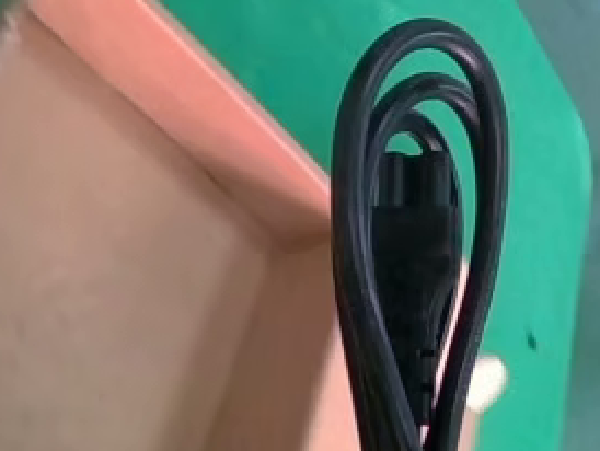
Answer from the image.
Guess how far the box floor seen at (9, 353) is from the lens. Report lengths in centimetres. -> 31.7 cm.
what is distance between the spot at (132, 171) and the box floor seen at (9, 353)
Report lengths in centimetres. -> 9.2 cm.
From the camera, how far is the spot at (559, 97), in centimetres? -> 75.1 cm.
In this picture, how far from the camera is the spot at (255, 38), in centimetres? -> 44.3 cm.
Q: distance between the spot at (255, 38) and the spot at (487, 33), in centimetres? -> 27.0 cm.
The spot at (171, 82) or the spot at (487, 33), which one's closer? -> The spot at (171, 82).
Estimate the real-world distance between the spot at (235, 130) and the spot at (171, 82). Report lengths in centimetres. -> 3.4 cm.
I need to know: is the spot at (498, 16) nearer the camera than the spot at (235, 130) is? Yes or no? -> No.
